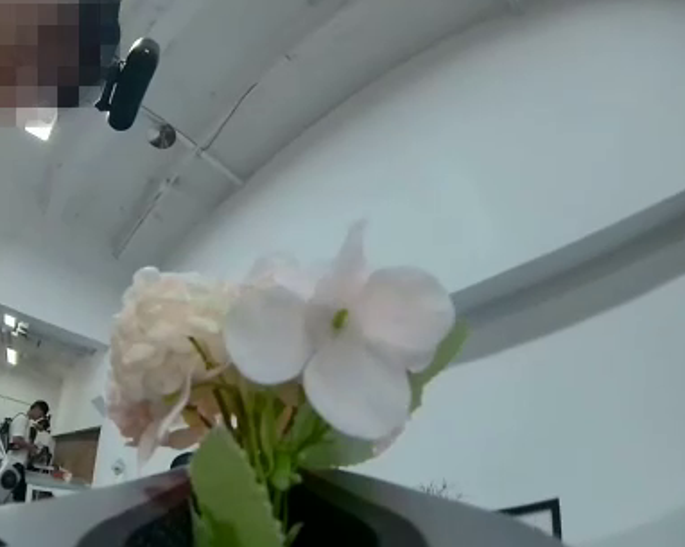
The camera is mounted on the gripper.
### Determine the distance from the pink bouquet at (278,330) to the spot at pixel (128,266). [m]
around 3.32 m

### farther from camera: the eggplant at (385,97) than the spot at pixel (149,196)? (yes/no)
I'd need a view that shows the eggplant, and this one doesn't.

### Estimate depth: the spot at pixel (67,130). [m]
around 1.42 m

